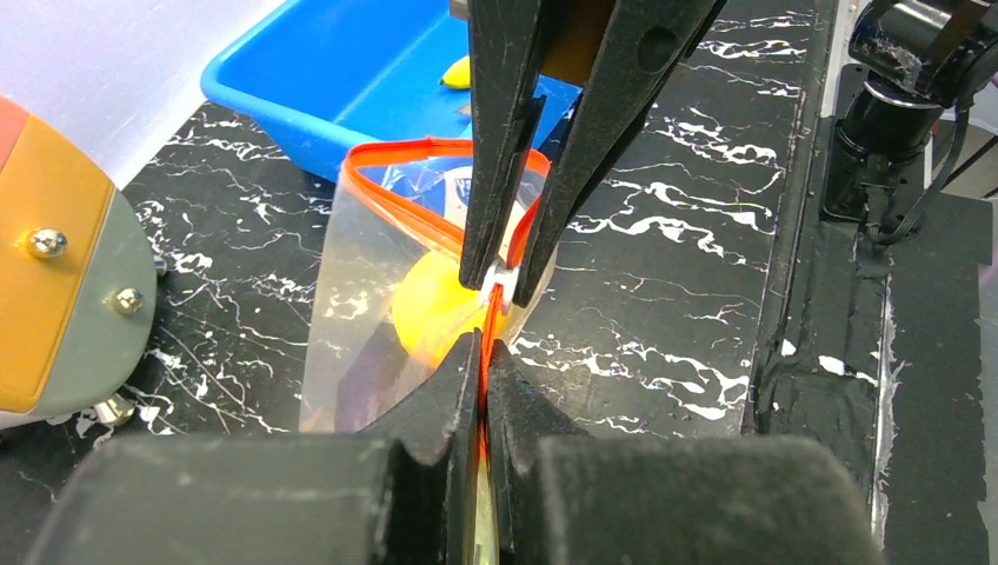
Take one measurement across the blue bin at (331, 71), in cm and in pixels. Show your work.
Real size ≈ 25.7 cm
Edges: (203, 90), (451, 90)
Size in the image = 451 - 203 = 248 px
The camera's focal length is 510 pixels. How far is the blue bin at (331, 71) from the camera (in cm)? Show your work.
Depth = focal length * real size / size in the image = 510 * 25.7 / 248 = 52.9 cm
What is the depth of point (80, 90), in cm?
56.1
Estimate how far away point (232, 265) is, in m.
0.50
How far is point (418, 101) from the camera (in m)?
0.58
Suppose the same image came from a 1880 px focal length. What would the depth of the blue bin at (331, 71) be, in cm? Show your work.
Depth = focal length * real size / size in the image = 1880 * 25.7 / 248 = 194.8 cm
